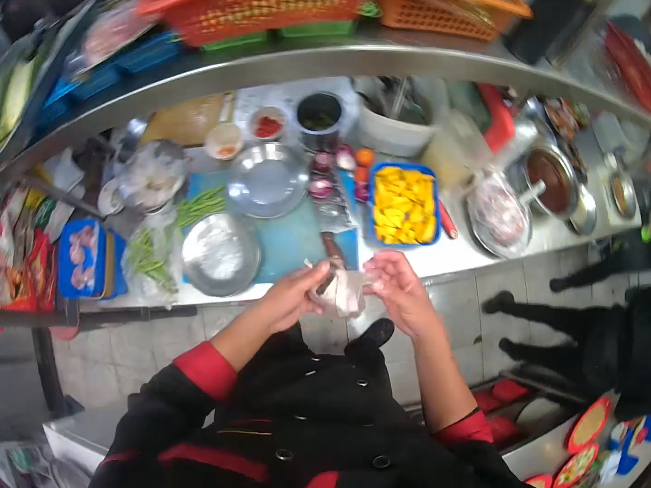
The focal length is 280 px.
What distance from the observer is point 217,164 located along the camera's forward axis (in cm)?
72.4

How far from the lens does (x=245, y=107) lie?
744 mm

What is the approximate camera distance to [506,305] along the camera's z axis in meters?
1.381

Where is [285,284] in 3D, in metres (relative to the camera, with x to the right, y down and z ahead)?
(-0.062, 0.064, 0.434)

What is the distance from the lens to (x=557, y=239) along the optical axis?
69.7cm

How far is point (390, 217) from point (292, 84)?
0.501m

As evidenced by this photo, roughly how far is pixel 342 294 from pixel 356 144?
1.538 feet

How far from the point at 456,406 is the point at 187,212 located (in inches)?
29.20

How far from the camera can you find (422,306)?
403 millimetres

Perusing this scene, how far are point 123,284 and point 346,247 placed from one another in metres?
0.621

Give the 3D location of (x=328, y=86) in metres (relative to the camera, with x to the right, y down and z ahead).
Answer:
(0.004, -0.461, 0.733)

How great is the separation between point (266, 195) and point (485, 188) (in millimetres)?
549

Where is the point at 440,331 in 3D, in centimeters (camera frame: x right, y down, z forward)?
(17.5, 13.6, 39.3)

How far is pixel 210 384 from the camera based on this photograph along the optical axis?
0.361 metres

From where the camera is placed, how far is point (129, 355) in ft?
4.687

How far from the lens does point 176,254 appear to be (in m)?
0.677

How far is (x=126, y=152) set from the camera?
2.460 feet

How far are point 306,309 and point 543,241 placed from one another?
0.753 meters
